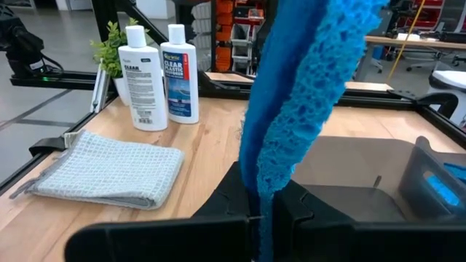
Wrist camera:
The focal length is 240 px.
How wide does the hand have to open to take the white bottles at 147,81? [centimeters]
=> Roughly 6.4 centimeters.
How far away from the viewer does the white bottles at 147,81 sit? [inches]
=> Roughly 15.4 inches.
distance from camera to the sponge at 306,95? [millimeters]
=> Roughly 62 millimeters.
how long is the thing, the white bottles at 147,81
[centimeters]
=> Roughly 17.8 centimeters.
